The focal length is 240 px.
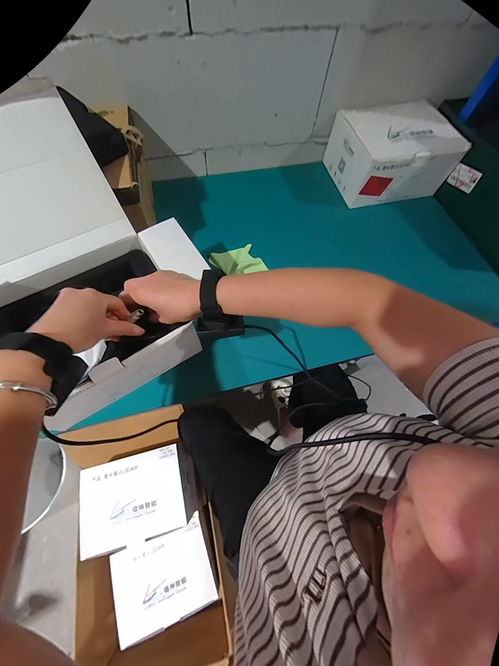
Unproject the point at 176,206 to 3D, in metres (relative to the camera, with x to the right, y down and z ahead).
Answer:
(-0.192, -0.330, 0.641)

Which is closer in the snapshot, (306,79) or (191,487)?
(306,79)

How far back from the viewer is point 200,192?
2.185 ft

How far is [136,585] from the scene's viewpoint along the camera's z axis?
27.36 inches

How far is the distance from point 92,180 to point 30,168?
0.076 m

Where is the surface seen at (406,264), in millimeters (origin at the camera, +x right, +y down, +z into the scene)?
(420, -183, 655)

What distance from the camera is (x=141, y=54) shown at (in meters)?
0.460

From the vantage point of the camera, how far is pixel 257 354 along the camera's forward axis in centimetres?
48.1

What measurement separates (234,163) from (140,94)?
0.857 ft

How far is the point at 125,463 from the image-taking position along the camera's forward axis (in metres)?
0.697

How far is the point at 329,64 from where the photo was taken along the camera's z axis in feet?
1.835

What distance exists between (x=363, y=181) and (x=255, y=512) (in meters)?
0.717

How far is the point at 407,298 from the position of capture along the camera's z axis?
0.265m

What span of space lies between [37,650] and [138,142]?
649mm

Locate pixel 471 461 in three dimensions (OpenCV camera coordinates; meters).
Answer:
(0.058, 0.034, 0.064)

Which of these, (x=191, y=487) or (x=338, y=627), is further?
(x=191, y=487)

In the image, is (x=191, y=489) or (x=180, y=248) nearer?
(x=180, y=248)

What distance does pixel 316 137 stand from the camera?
684 millimetres

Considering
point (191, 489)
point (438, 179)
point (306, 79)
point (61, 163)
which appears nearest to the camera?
point (61, 163)

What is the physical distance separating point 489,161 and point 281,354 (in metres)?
0.643

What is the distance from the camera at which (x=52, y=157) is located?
1.174ft

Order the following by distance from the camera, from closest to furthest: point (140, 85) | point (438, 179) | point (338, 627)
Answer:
1. point (338, 627)
2. point (140, 85)
3. point (438, 179)

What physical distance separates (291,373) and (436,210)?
2.124ft
